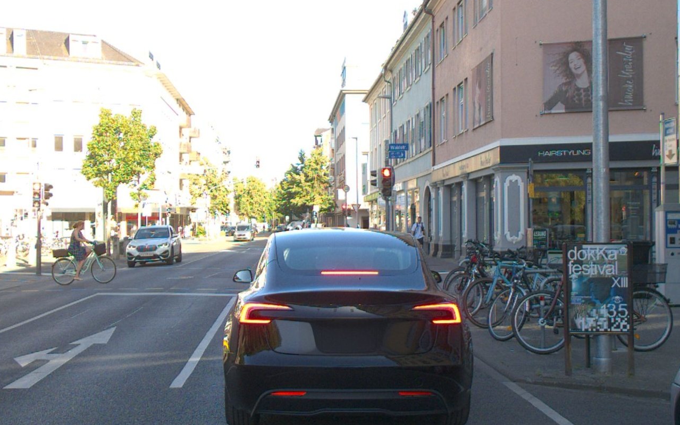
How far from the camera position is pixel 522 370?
8970mm

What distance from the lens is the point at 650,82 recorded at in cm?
2631

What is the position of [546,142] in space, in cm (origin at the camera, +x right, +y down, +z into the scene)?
(645, -209, 2710)

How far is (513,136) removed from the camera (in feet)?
90.2

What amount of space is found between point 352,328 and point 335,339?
0.48 ft

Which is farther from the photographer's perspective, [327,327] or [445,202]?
[445,202]

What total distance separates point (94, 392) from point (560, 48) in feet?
73.1

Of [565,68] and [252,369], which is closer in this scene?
[252,369]

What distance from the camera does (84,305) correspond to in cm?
1655

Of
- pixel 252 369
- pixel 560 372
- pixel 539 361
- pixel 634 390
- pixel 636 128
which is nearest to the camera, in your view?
pixel 252 369

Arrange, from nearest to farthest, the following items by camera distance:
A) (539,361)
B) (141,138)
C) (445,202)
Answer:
1. (539,361)
2. (445,202)
3. (141,138)

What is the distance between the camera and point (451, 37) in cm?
3599

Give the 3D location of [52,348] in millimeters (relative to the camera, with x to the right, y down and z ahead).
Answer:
(-3609, 1623, 10673)

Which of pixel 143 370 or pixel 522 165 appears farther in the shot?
pixel 522 165

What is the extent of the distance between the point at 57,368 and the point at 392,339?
4753 millimetres

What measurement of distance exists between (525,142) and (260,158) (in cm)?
3904

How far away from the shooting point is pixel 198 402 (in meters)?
7.30

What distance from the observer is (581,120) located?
26889 millimetres

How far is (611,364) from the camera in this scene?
8586 millimetres

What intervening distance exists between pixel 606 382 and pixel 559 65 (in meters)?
20.3

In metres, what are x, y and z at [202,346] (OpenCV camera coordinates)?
(-1.72, 1.60, 10.71)

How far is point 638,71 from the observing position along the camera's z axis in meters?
26.4

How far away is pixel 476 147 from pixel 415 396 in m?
26.3
